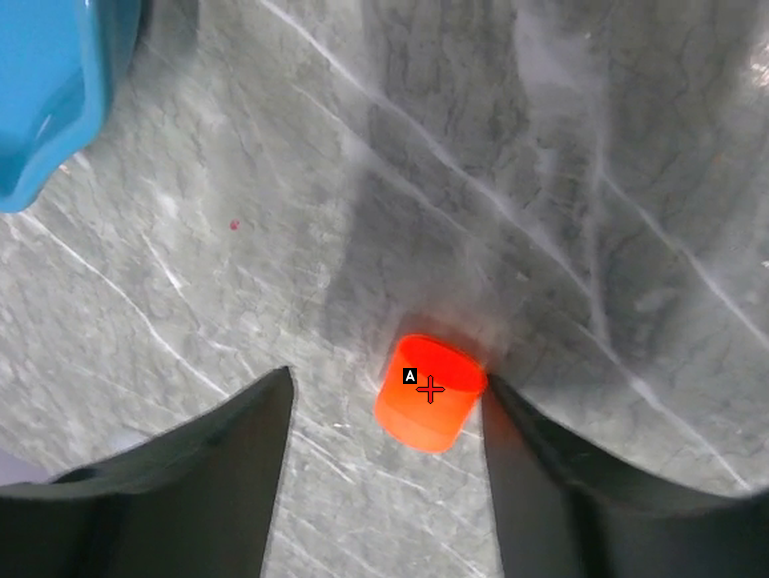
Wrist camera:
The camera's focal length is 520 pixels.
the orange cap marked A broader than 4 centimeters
No.
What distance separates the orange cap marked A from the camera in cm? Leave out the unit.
13.4
